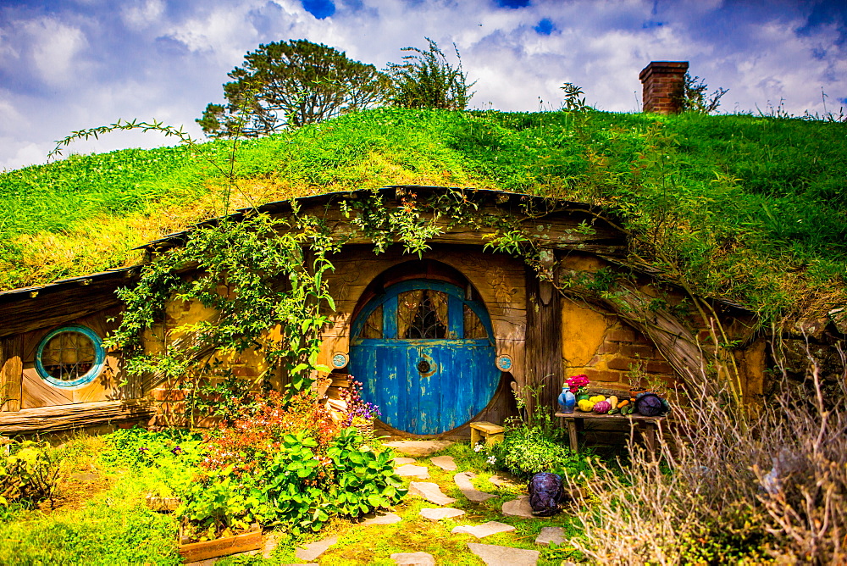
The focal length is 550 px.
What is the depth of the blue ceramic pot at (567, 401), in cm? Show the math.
Edges: (564, 386), (568, 413)
Physical size ≈ 28.0 cm
Apparent size = √((568 − 564)² + (413 − 386)²) = 27 px
Depth = focal length × physical size / apparent size = 550 × 28.0 / 27 = 570.4 cm
